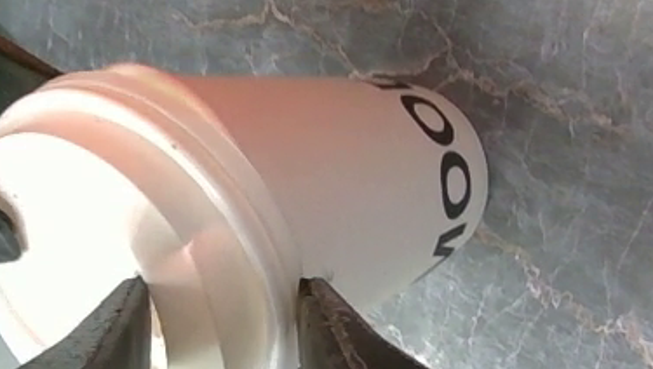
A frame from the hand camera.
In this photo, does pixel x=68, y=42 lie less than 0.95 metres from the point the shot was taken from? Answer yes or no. Yes
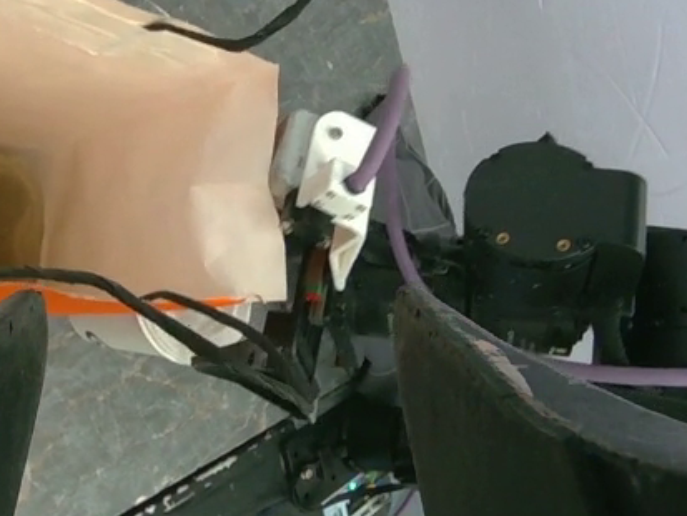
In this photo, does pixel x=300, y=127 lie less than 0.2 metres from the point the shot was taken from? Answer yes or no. No
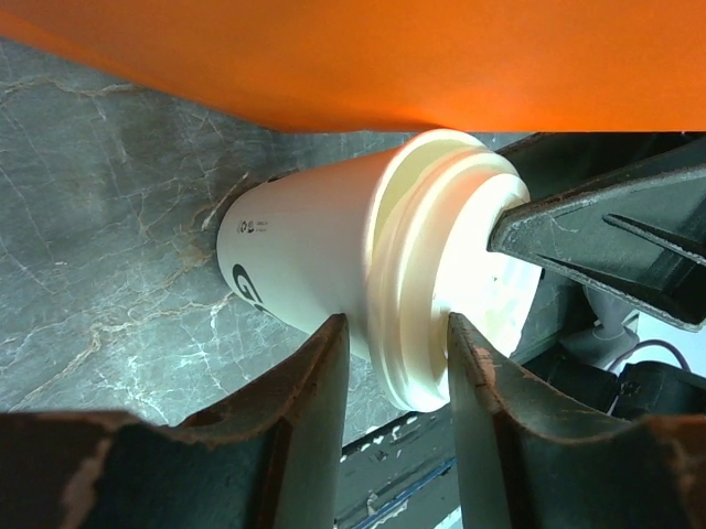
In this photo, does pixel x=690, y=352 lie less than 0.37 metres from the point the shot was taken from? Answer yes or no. No
